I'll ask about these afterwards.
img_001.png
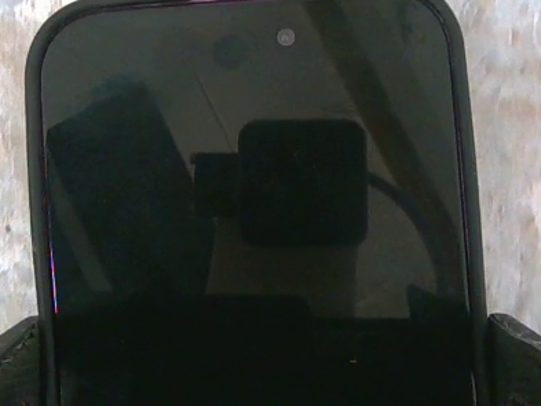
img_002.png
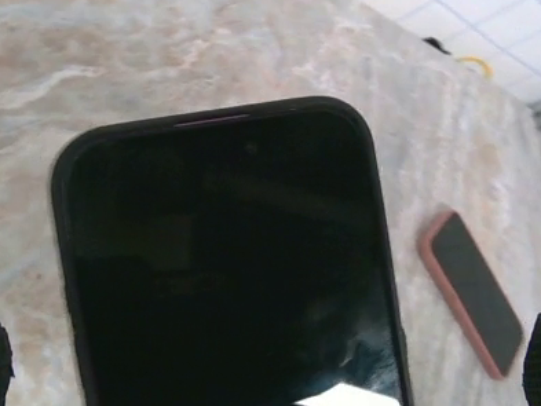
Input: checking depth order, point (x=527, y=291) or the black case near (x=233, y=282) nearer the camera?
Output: the black case near (x=233, y=282)
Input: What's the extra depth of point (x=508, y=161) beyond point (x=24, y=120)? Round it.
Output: 36 centimeters
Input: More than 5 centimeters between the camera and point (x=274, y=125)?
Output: yes
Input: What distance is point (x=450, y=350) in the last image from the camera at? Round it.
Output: 47 centimeters
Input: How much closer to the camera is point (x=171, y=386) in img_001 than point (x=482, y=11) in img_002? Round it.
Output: 50 centimeters
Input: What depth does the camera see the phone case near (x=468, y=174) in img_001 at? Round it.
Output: 9 centimeters
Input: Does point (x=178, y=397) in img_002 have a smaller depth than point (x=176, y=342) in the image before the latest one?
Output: no
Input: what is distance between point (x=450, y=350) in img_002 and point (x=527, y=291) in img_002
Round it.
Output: 17 centimeters
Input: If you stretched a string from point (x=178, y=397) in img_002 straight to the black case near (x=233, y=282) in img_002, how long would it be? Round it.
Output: 3 centimeters
